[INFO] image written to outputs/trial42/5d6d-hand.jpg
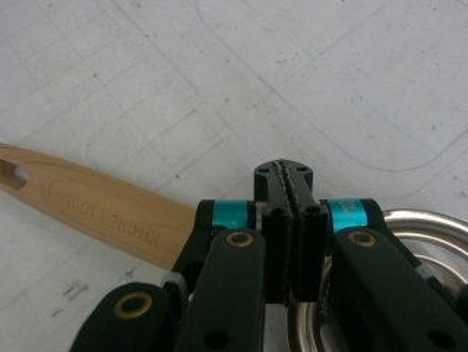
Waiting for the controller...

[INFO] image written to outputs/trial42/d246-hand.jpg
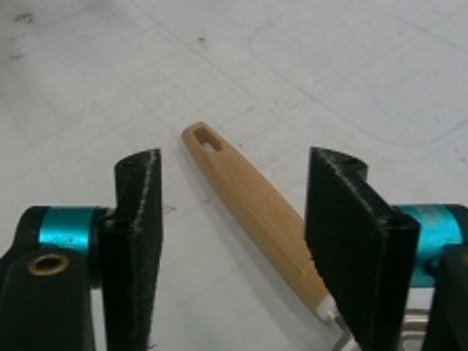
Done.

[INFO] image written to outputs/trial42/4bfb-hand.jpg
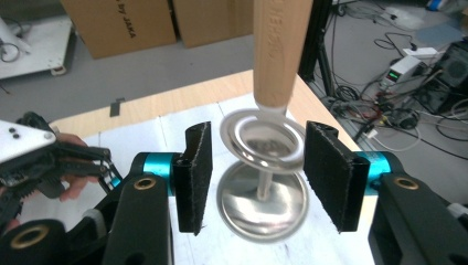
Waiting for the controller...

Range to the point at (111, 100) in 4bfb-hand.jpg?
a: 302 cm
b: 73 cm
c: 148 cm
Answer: c: 148 cm
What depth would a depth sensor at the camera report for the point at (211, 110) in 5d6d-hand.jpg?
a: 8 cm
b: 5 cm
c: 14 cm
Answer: c: 14 cm
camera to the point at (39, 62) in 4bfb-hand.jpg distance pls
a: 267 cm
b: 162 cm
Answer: b: 162 cm
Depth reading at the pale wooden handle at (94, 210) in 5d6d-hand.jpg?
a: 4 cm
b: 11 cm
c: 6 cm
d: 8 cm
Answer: b: 11 cm
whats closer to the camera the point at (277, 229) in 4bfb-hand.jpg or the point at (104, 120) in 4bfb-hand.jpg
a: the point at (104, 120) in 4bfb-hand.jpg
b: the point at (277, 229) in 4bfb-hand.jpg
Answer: b: the point at (277, 229) in 4bfb-hand.jpg
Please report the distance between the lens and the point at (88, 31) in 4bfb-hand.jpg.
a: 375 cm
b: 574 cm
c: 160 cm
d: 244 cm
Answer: c: 160 cm
